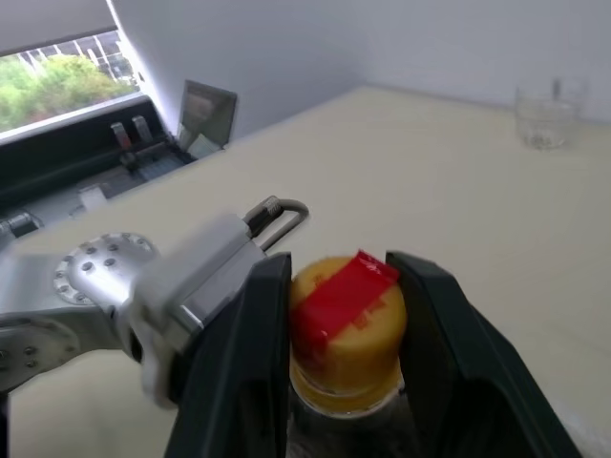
Let me check the distance from the spot at <343, 105> to the spot at <27, 360>. (in millimeters) Return JSON.
Answer:
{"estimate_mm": 714}
What distance separates the spot at <348, 338> from the camera in millimeters? Return JSON.
Answer:
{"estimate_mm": 76}
Tell which is farther away: the spot at <49, 271> or the spot at <516, 138>. Return JSON.
Answer:
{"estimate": "spot at <516, 138>"}
Please tell me whether the spot at <34, 343> or the spot at <563, 83> is farther from the camera. Return JSON.
Answer:
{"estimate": "spot at <563, 83>"}
distance camera the spot at <27, 360>
(in millimeters) Return JSON.
Answer:
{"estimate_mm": 203}
